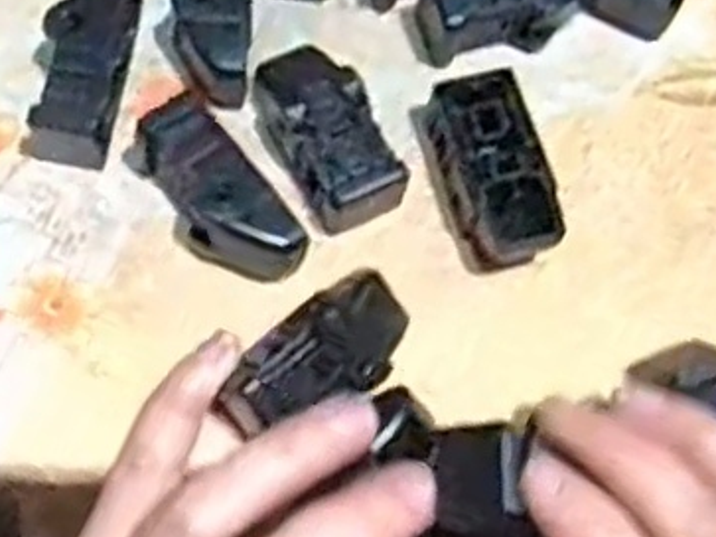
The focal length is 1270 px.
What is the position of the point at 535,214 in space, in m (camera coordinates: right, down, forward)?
(0.044, -0.013, 0.316)

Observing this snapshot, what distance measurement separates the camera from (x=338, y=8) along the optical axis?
348 millimetres

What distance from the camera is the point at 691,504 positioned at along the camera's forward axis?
28.2 centimetres

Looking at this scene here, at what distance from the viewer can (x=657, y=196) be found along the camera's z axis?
13.28 inches

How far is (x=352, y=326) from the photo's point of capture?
0.972 feet

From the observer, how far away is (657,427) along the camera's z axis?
0.29m

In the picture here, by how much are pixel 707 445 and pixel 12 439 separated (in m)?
0.16

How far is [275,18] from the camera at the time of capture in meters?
0.34

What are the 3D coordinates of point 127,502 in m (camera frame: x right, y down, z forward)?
(-0.053, 0.054, 0.287)

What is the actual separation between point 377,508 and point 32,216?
12.2cm

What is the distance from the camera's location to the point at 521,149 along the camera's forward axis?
32.0 centimetres

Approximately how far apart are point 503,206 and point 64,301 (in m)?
0.11

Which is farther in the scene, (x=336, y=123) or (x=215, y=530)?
(x=336, y=123)

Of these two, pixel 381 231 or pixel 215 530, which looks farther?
pixel 381 231

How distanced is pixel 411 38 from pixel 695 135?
8.0 cm

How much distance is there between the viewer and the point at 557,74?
348mm

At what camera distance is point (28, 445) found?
1.001ft

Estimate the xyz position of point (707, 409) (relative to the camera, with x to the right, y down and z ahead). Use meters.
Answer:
(0.081, 0.033, 0.297)

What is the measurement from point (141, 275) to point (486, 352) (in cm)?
9.0

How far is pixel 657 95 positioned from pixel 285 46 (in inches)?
3.99
